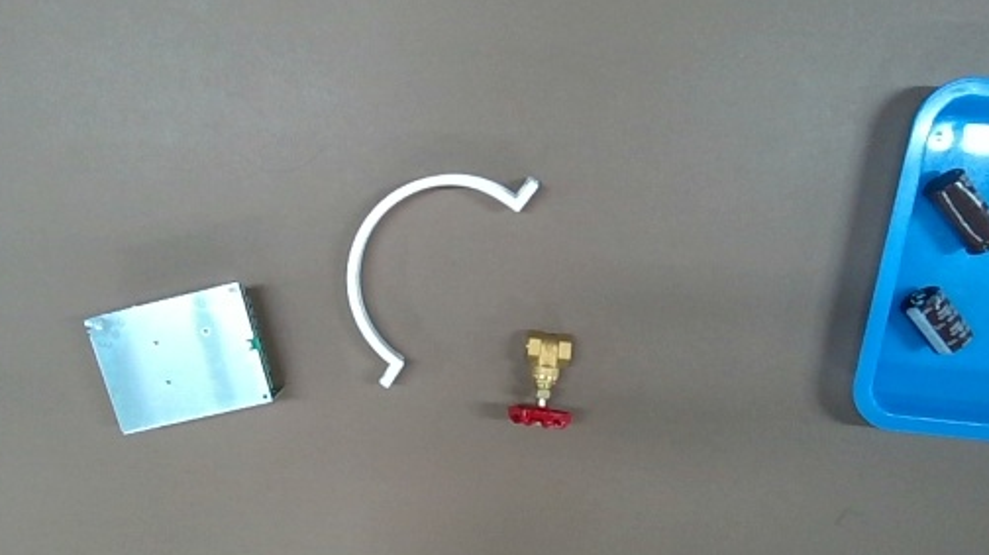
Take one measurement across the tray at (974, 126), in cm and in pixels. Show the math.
True size ~ 26.2 cm
Edges: (945, 87), (945, 434)
Apparent size = 434 - 87 = 347 px
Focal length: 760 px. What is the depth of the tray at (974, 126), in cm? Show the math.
Distance from the camera = focal length * true size / apparent size = 760 * 26.2 / 347 = 57.4 cm
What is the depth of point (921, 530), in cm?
64.0
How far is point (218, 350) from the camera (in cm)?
59.7
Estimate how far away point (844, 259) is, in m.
0.59
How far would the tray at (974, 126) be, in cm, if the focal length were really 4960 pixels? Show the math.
Distance from the camera = focal length * true size / apparent size = 4960 * 26.2 / 347 = 374.5 cm
